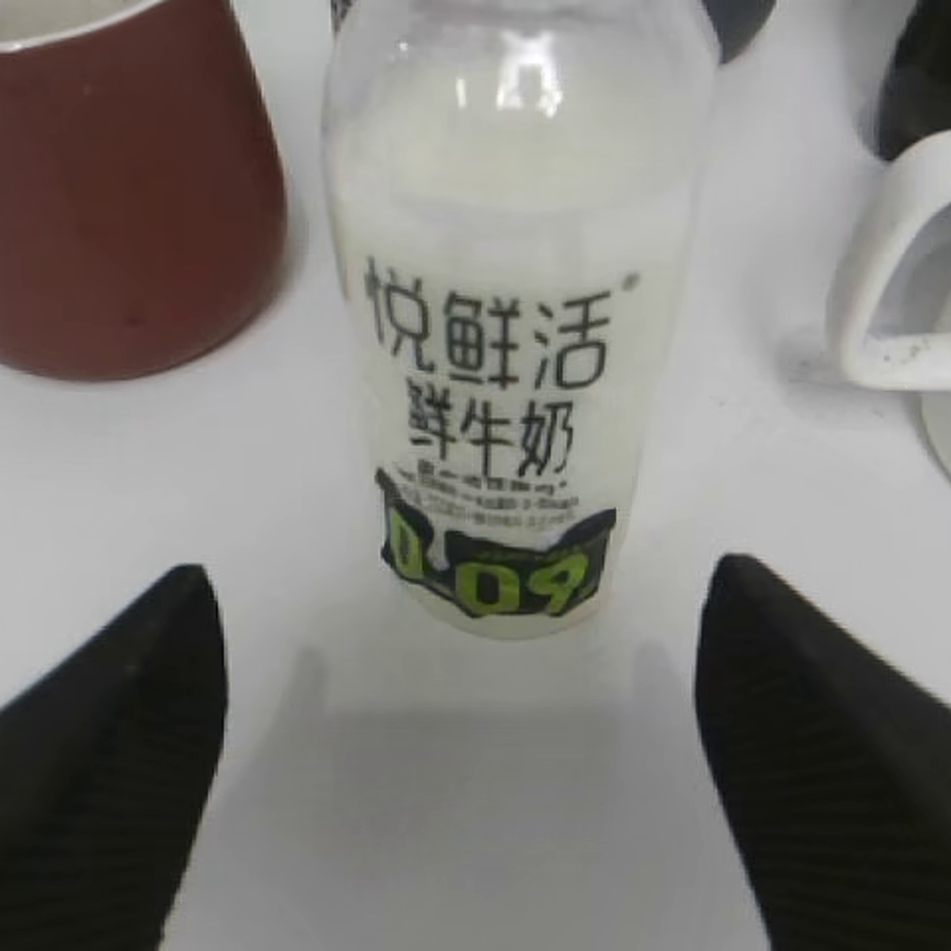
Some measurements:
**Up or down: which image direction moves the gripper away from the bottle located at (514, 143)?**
Down.

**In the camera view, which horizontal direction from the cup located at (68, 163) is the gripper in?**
Right.

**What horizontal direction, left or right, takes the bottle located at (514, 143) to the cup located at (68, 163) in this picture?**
Left.

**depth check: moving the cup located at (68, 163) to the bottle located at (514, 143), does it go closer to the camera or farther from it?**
Closer.

